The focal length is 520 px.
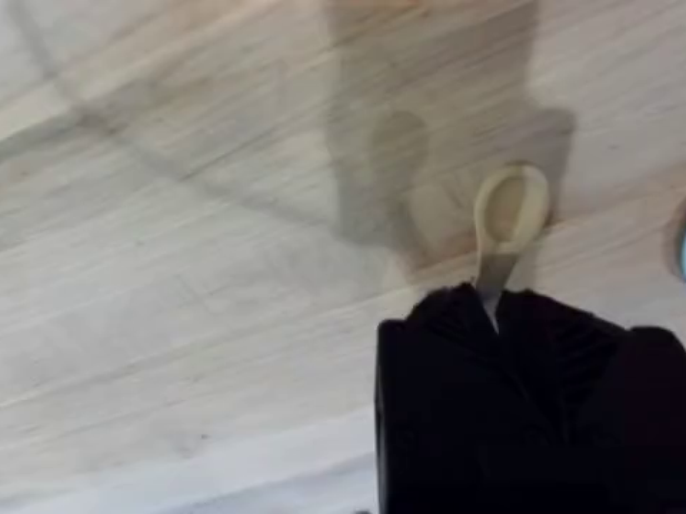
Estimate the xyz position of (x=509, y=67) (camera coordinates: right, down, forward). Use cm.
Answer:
(7.1, -8.0, 21.8)

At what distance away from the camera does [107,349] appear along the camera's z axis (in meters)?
0.309

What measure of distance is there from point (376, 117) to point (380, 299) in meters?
0.103

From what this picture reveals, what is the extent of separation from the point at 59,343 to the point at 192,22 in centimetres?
20.1

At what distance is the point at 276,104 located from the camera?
0.229 meters

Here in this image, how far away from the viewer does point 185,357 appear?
0.314 m

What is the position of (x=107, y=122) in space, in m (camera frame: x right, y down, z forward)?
(-0.102, -0.059, 0.234)

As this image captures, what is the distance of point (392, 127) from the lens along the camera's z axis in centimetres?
23.4

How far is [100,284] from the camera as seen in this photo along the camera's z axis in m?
0.284

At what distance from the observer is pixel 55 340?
30.6cm

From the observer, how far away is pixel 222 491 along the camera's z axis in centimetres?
38.8

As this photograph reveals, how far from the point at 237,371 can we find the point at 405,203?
0.491 feet

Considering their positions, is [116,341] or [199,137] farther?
[116,341]

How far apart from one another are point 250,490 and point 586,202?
1.004ft

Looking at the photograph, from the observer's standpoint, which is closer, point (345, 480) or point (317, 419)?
point (317, 419)

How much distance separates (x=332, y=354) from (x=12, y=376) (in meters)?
0.193

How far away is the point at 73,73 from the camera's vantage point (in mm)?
222

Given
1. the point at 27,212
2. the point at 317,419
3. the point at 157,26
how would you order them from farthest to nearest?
the point at 317,419 → the point at 27,212 → the point at 157,26

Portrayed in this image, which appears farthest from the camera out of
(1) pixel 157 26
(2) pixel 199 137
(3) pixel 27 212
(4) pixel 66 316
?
(4) pixel 66 316

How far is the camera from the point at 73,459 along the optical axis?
36.6 centimetres

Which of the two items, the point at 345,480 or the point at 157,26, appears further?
the point at 345,480

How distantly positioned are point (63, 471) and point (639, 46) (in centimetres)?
43.0

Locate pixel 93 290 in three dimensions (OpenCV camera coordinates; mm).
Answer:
(-133, 18, 286)
